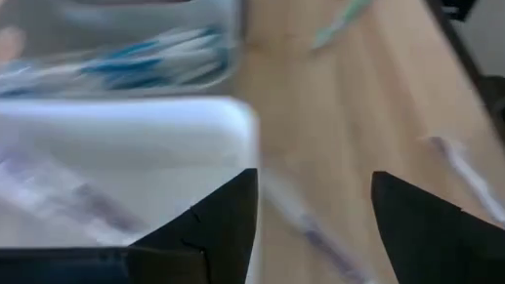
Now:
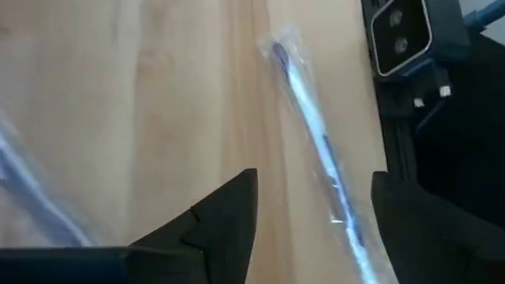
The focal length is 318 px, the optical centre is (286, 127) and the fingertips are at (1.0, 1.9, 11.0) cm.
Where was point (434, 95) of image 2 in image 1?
out of view
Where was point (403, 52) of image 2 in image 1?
out of view
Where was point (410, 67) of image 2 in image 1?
out of view
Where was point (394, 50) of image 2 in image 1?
out of view
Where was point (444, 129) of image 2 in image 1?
out of view
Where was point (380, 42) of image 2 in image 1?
out of view
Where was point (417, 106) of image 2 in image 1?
out of view
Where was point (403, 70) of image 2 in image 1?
out of view
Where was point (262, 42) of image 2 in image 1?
[423, 138]
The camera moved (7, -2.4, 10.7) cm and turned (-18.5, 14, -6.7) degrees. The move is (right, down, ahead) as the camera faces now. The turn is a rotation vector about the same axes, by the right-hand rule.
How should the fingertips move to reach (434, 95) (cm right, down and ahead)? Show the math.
Same point in image 1: out of view, so can't triangulate
Estimated depth ~ 17.2 cm
Right of the camera = (x - centre x) * depth / focal length = (434 - 286) * 17.2 / 318 = 8.0 cm
Down from the camera = (y - centre y) * depth / focal length = (95 - 127) * 17.2 / 318 = -1.7 cm
Offset = (right, down, depth) - fingertips = (8.0, -1.7, 17.2) - (1.0, 1.9, 11.0) = (7.0, -3.6, 6.2) cm
Is that point where the fingertips would close? no
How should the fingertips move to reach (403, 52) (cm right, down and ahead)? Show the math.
Same point in image 1: out of view, so can't triangulate
Estimated depth ~ 17.4 cm
Right of the camera = (x - centre x) * depth / focal length = (403 - 286) * 17.4 / 318 = 6.4 cm
Down from the camera = (y - centre y) * depth / focal length = (52 - 127) * 17.4 / 318 = -4.1 cm
Offset = (right, down, depth) - fingertips = (6.4, -4.1, 17.4) - (1.0, 1.9, 11.0) = (5.4, -6.0, 6.4) cm
Is that point where the fingertips would close? no
